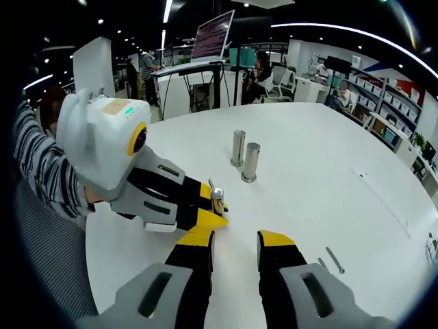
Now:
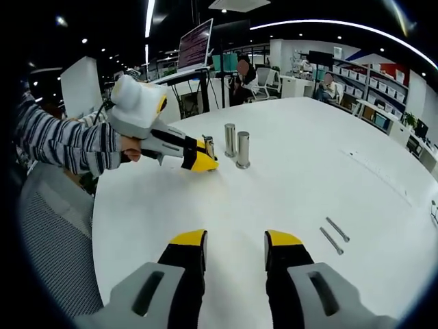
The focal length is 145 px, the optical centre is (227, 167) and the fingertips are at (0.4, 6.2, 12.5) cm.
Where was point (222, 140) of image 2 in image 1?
[229, 146]
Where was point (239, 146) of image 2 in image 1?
[247, 158]
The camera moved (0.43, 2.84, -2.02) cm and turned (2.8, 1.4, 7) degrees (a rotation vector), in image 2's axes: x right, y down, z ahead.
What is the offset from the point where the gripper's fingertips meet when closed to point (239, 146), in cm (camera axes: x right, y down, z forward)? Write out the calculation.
Match in image 1: (247, 158)
Lens distortion: small
With the camera's turn undone = (247, 158) rotated by (-2.8, -1.4, -7) degrees = (243, 163)
Disparity in y = 163 - 146 = 17 px
Pixels from centre = 163 - 167 = -4 px
Depth = (focal length * move down - pixels from centre * move ahead) / disparity = (145 * 2.84 - (-4) * (-2.02)) / 17 = (411.8 - 8.08) / 17 = 403.72 / 17 = 23.7 cm
Right of the camera = (x - centre x) * depth / focal length = (239 - 227) * 23.7 / 145 = 2.0 cm
Down from the camera = (y - centre y) * depth / focal length = (146 - 167) * 23.7 / 145 = -3.4 cm
Offset = (right, down, depth) - fingertips = (2.0, -3.4, 23.7) - (0.4, 6.2, 12.5) = (1.6, -9.6, 11.2) cm
Between the fingers? no
